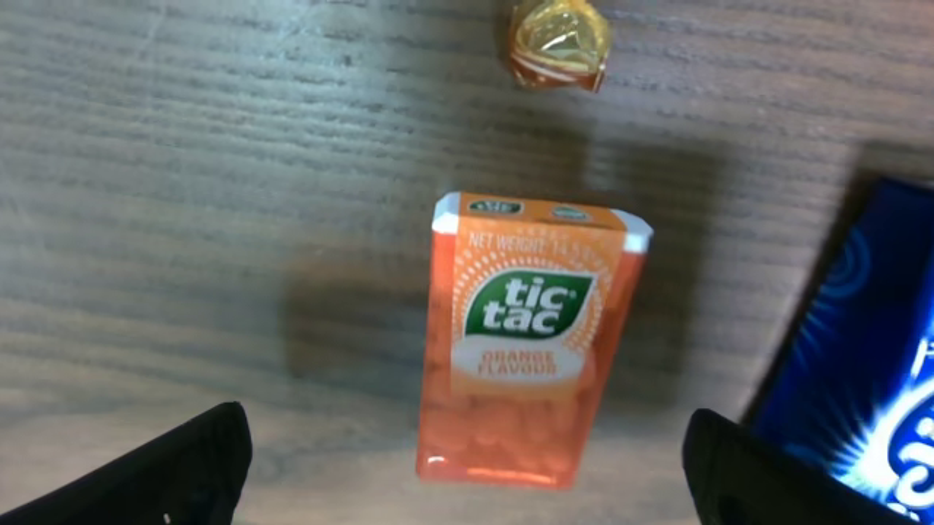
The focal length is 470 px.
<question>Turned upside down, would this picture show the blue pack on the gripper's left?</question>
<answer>yes</answer>
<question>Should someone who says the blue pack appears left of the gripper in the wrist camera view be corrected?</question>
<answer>yes</answer>
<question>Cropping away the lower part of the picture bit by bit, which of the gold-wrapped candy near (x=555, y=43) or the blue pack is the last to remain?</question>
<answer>the gold-wrapped candy</answer>
